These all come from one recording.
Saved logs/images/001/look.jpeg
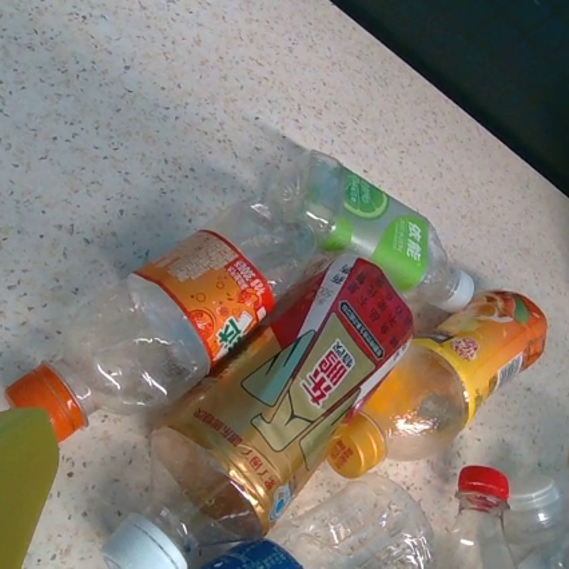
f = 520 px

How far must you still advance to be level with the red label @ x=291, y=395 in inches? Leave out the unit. 4.0
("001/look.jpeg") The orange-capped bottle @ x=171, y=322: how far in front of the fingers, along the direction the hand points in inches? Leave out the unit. 4.4
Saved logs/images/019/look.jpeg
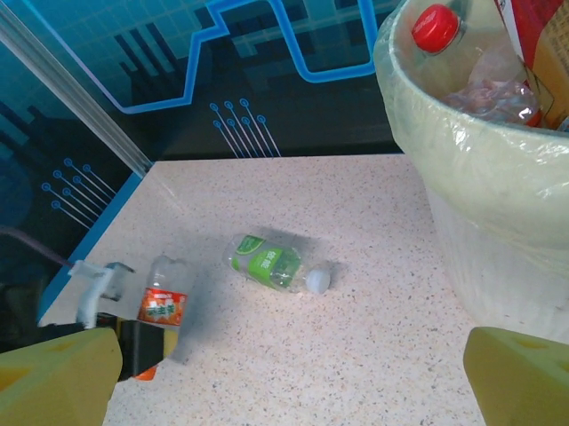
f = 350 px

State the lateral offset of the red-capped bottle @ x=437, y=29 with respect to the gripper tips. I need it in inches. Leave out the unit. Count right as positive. 4.2
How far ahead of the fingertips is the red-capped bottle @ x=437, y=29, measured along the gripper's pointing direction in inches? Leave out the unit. 8.3
